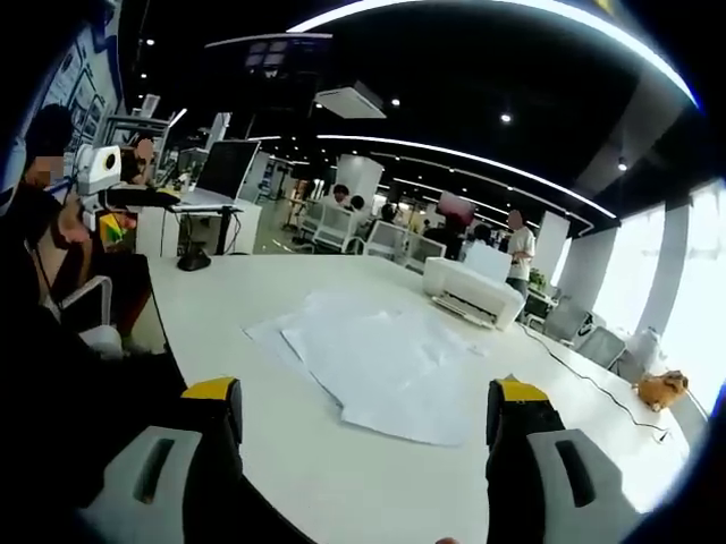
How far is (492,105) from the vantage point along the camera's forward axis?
7.228ft

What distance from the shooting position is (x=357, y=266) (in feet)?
3.338

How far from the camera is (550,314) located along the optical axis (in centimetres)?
215.6

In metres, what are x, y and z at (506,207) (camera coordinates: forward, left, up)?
(4.955, -3.509, 1.666)

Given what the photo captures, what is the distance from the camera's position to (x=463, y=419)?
305mm

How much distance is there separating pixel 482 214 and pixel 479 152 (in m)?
1.966

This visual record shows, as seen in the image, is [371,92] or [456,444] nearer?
[456,444]

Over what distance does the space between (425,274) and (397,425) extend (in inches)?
28.33

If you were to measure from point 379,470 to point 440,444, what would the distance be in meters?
0.102

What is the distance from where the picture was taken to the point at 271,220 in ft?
16.268

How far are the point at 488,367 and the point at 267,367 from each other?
1.594 ft

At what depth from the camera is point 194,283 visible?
437 mm

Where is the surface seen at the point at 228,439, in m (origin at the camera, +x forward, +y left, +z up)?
(0.059, 0.047, -0.057)

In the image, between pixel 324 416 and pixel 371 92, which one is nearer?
pixel 324 416

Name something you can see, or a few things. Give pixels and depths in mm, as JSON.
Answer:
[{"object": "papers", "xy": [380, 363], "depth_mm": 409}]

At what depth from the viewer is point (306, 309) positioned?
1.699 feet

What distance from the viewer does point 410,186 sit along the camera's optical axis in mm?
5415

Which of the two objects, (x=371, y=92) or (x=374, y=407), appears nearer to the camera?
(x=374, y=407)
